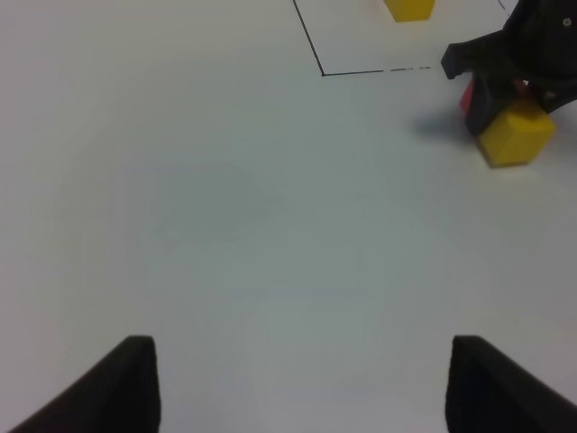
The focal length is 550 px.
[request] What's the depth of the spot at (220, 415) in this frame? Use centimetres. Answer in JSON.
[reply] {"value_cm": 35.1}
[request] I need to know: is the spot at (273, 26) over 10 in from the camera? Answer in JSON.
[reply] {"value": true}
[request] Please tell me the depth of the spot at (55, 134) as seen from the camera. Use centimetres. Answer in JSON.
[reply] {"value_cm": 51.3}
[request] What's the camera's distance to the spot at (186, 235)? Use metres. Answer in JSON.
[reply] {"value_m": 0.444}
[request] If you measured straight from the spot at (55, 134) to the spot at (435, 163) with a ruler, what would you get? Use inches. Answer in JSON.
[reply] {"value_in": 14.1}
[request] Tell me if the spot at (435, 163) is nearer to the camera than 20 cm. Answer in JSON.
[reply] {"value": false}
